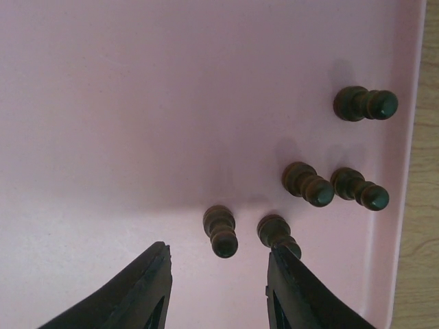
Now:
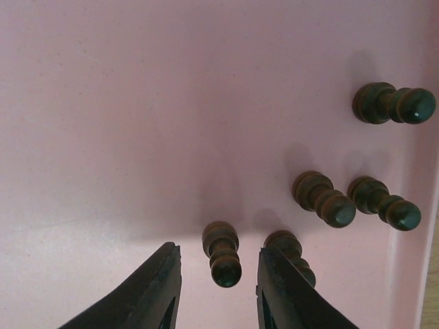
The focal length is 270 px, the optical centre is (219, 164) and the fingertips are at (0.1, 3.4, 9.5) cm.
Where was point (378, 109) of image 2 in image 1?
[353, 108]
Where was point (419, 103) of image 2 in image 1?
[384, 102]
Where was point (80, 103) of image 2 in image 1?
[101, 99]
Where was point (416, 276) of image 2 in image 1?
[389, 256]
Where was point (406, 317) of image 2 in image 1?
[382, 293]
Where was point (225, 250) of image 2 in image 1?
[224, 227]
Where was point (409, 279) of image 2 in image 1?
[384, 259]
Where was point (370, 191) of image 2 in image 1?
[348, 179]
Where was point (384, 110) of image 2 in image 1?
[358, 109]
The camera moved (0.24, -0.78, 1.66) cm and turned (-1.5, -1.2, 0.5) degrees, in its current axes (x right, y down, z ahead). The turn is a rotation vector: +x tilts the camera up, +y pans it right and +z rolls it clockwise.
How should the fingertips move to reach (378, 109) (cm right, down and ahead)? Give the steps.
In image 1: (353, 108)
Lens distortion: small
With the camera's turn undone = (353, 108) rotated by (1.5, 1.2, -0.5) degrees = (360, 99)
Disparity in x = 360 - 378 = -18 px
Pixels from centre = 360 - 219 = 141 px
Depth = (focal length × move right - pixels from centre × move ahead) / disparity = (270 × 0.24 - 141 × 1.66) / (-18) = (64.8 - 234.06) / (-18) = -169.26 / (-18) = 9.4 cm
Right of the camera = (x - centre x) × depth / focal length = (378 - 219) × 9.4 / 270 = 5.5 cm
Down from the camera = (y - centre y) × depth / focal length = (109 - 164) × 9.4 / 270 = -1.9 cm
Offset = (right, down, depth) - fingertips = (5.5, -1.9, 9.4) - (0.1, 3.4, 9.5) = (5.4, -5.3, -0.1) cm
Would closing now pinch that exact spot? no
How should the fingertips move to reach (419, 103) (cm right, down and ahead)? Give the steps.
In image 1: (384, 102)
Lens distortion: small
With the camera's turn undone = (384, 102) rotated by (1.5, 1.2, -0.5) degrees = (392, 92)
Disparity in x = 392 - 419 = -27 px
Pixels from centre = 392 - 219 = 173 px
Depth = (focal length × move right - pixels from centre × move ahead) / disparity = (270 × 0.24 - 173 × 1.66) / (-27) = (64.8 - 287.18) / (-27) = -222.38 / (-27) = 8.2 cm
Right of the camera = (x - centre x) × depth / focal length = (419 - 219) × 8.2 / 270 = 6.1 cm
Down from the camera = (y - centre y) × depth / focal length = (103 - 164) × 8.2 / 270 = -1.9 cm
Offset = (right, down, depth) - fingertips = (6.1, -1.9, 8.2) - (0.1, 3.4, 9.5) = (6.0, -5.3, -1.3) cm
Would closing now pinch that exact spot? no
